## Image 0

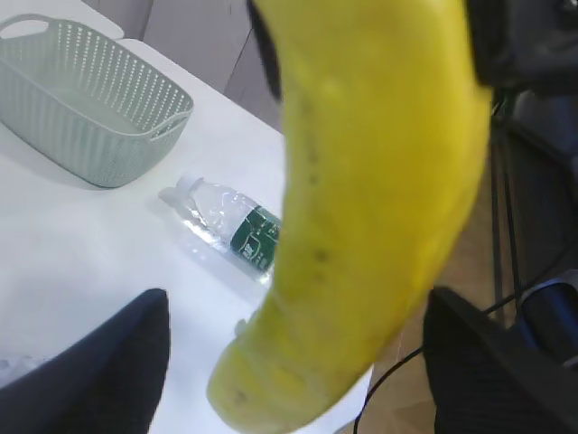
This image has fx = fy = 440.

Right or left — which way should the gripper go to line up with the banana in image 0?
right
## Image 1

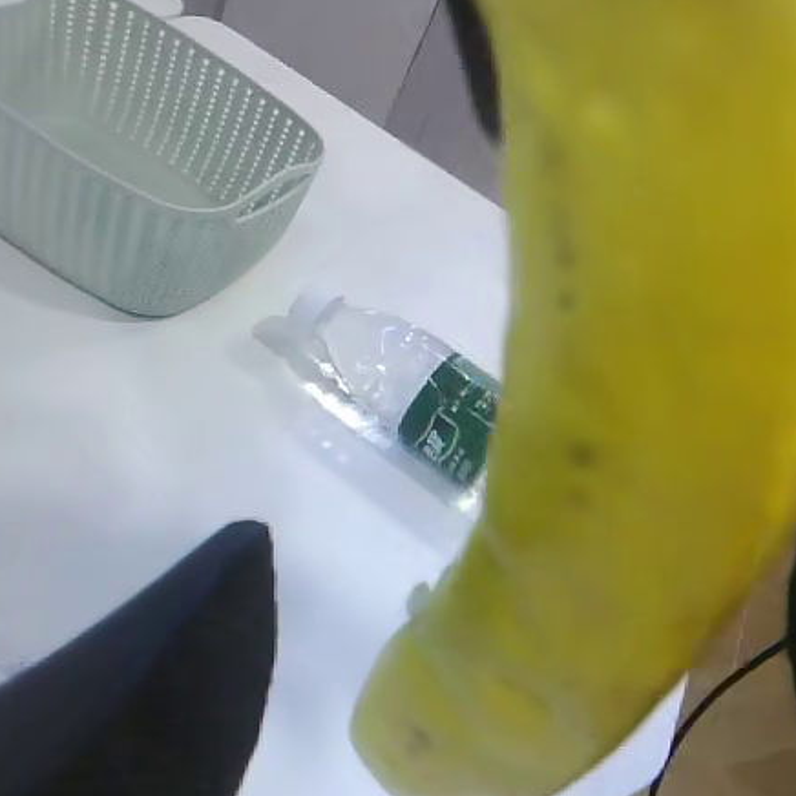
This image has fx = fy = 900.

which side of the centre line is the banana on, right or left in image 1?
right
